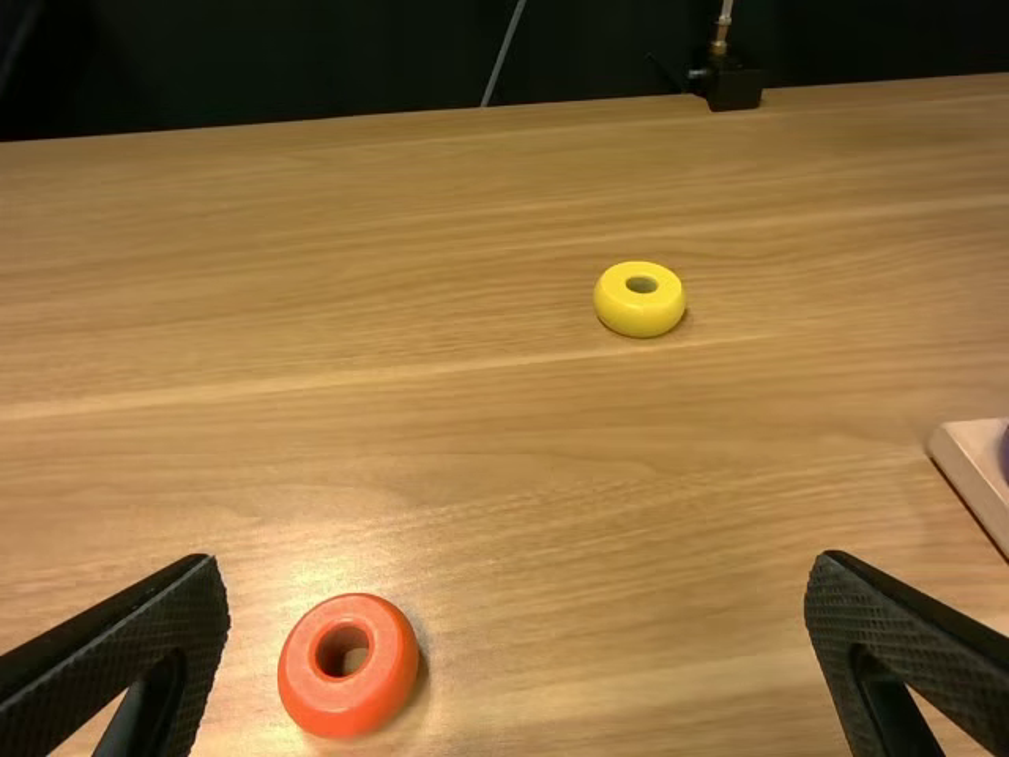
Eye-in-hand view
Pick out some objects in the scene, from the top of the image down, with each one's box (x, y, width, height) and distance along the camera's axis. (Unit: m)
wooden board: [0, 76, 1009, 681], 0.296 m
yellow ring: [594, 262, 92, 75], 0.318 m
wooden board: [929, 418, 80, 137], 0.239 m
red ring: [277, 595, 142, 143], 0.178 m

